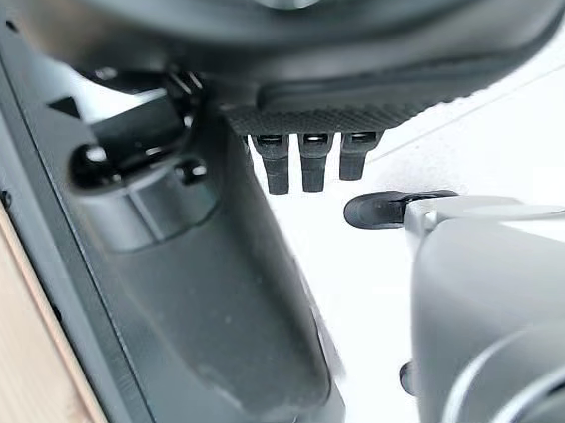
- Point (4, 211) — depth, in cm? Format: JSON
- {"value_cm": 21.4}
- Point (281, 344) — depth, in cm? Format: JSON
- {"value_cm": 8.0}
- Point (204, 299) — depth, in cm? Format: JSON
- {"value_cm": 6.5}
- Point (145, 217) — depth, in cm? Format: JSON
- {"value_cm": 5.3}
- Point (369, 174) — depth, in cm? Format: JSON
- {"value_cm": 55.1}
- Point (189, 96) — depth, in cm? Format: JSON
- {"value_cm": 5.7}
